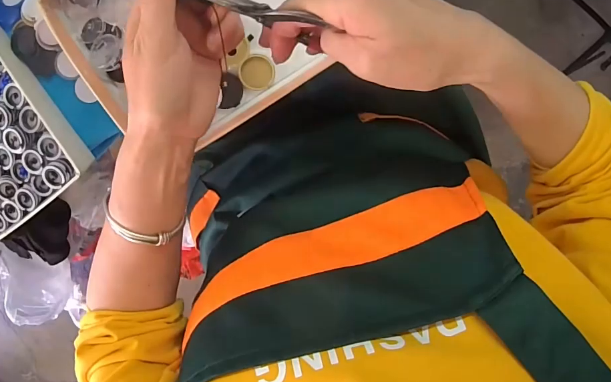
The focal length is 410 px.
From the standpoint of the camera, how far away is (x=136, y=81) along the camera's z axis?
0.671ft

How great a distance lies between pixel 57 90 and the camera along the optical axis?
0.327m

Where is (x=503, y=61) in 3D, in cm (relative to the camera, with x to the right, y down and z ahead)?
(11.9, -6.9, 21.0)

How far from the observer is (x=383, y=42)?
196mm

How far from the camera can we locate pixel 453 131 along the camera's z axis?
42.1cm

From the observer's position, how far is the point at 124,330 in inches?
10.98

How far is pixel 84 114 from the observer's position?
34.4cm

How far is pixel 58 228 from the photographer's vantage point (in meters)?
0.546

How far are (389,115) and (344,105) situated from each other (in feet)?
0.167

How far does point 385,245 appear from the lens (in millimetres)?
252

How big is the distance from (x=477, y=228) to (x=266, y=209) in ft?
0.511

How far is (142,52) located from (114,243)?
15.3 cm

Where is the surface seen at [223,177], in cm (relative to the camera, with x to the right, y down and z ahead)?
(-9.4, -1.5, 46.5)

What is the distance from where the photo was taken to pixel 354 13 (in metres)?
0.192

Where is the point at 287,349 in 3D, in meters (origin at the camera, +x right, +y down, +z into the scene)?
(-0.006, 0.085, 0.210)
